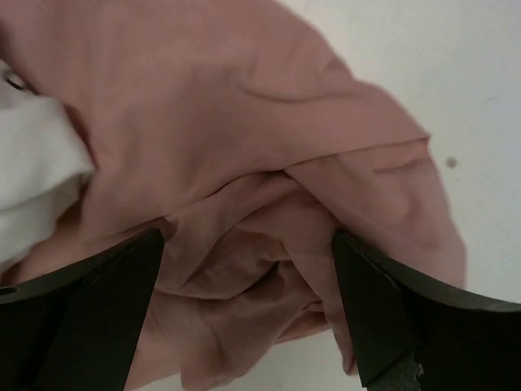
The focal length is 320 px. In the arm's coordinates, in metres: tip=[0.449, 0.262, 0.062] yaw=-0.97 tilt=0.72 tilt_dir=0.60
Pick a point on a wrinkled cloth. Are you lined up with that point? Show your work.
Wrinkled cloth: pixel (236, 138)
Spot straight below the gripper: (248, 231)
Gap right in the image ≈ -0.006 m
Gap up in the image ≈ 0.045 m
Image right, in the arm's axes = (cos(yaw), sin(yaw)) = (cos(-0.97), sin(-0.97)) = (0.565, -0.825)
Image up, in the arm's axes = (-sin(yaw), cos(yaw)) = (0.825, 0.565)
Move = gap right * image right + gap up * image up = -0.006 * (0.565, -0.825) + 0.045 * (0.825, 0.565) = (0.034, 0.030) m
Target = tip + move = (0.449, 0.262) + (0.034, 0.030) = (0.483, 0.292) m
Length of the move = sqrt(0.034^2 + 0.030^2) = 0.045 m
Lined up (within 0.02 m)? 0.045 >= 0.02, so no
